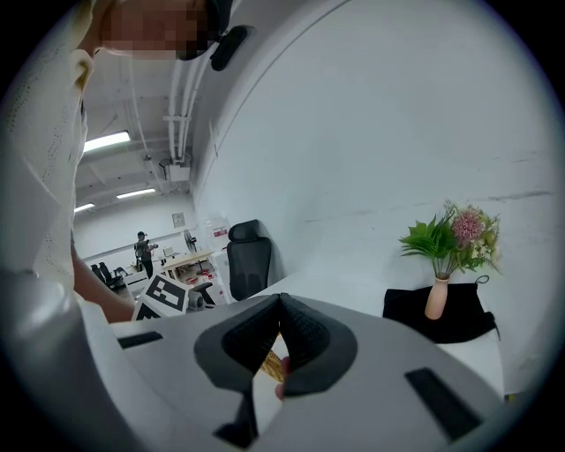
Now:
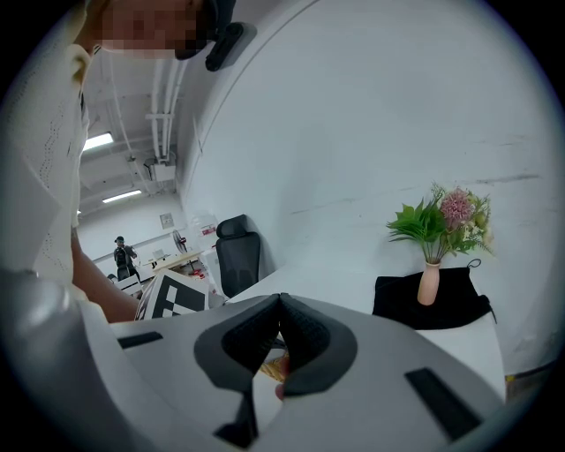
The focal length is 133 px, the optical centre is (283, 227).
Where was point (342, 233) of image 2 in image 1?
[354, 244]
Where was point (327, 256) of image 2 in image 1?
[338, 266]
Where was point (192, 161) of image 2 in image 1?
[207, 163]
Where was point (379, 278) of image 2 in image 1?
[388, 290]
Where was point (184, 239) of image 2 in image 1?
[194, 239]
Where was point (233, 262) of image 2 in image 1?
[243, 266]
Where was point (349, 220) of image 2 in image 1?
[362, 232]
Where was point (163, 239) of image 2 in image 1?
[174, 238]
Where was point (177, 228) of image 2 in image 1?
[188, 227]
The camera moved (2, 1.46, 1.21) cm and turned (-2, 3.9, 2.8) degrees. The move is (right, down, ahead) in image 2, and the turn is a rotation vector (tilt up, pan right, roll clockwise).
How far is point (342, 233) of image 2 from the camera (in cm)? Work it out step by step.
Match in image 1: (354, 244)
Lens distortion: small
Without the rotation = (354, 244) rotated by (2, -3.9, -2.8) degrees = (343, 236)
Parallax in y = 236 − 233 = 3 px, too small to triangulate
Depth ≈ 50.8 cm
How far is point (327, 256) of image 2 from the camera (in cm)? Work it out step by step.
Match in image 1: (338, 266)
Lens distortion: small
Without the rotation = (338, 266) rotated by (2, -3.9, -2.8) degrees = (329, 258)
Parallax in x = 329 − 327 = 2 px, too small to triangulate
Depth ≈ 58.6 cm
